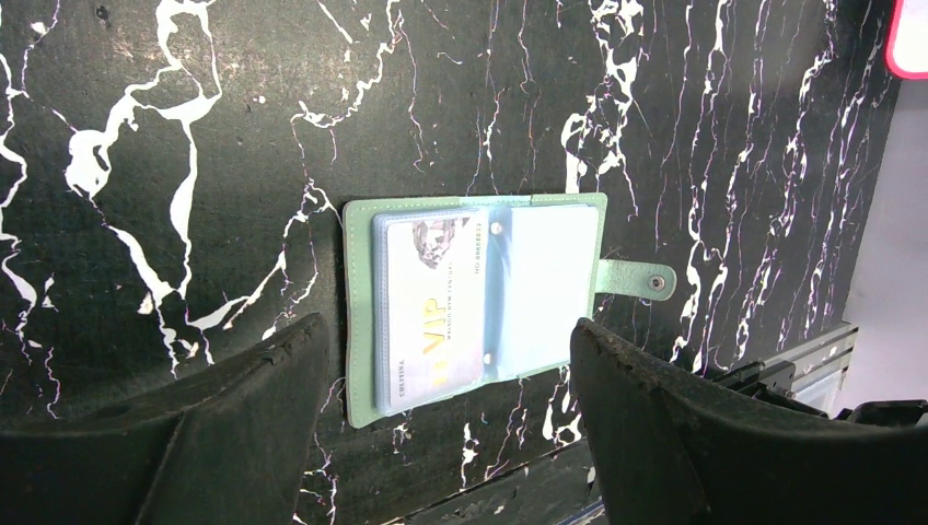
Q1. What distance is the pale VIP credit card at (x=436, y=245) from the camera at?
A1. Around 21 centimetres.

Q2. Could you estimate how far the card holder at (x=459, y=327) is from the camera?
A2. Around 23 centimetres.

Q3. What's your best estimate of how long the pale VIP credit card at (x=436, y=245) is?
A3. Around 9 centimetres.

